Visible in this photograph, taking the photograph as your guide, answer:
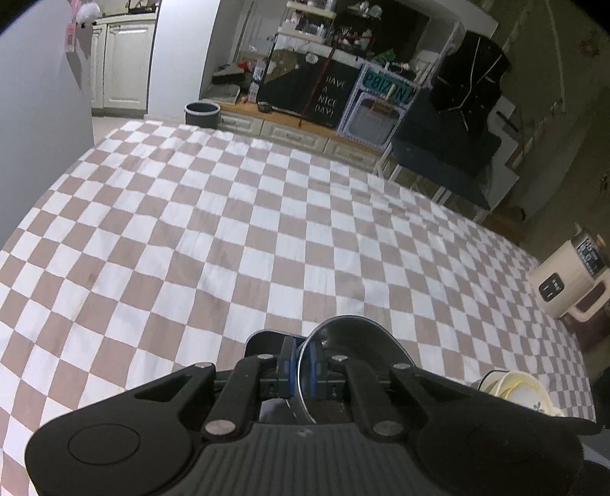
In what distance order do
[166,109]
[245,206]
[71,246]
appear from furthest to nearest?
[166,109] > [245,206] > [71,246]

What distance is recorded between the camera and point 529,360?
380mm

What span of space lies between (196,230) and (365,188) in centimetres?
31.4

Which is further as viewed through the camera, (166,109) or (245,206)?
(166,109)

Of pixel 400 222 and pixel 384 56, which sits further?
pixel 384 56

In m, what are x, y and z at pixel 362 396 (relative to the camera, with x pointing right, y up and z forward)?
(0.017, -0.034, 0.076)

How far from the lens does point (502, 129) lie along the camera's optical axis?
150.0 centimetres

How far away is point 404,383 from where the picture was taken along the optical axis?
8.3 centimetres

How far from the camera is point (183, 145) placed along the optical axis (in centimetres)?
41.5

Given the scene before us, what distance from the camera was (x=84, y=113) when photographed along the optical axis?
65.9 cm

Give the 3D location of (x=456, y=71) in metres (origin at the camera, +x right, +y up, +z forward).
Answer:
(0.962, 1.312, 1.255)

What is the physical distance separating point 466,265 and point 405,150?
4.734ft

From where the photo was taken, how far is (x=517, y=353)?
37.9 centimetres

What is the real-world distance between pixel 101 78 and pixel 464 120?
2.693 metres

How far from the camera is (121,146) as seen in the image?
373mm

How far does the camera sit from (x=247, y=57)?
1696 mm

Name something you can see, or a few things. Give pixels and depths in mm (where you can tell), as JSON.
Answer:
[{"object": "cream appliance", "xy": [568, 282]}, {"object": "shiny steel bowl", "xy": [355, 340]}, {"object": "checkered tablecloth", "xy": [229, 228], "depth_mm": 338}]

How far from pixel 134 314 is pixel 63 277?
4.07 inches
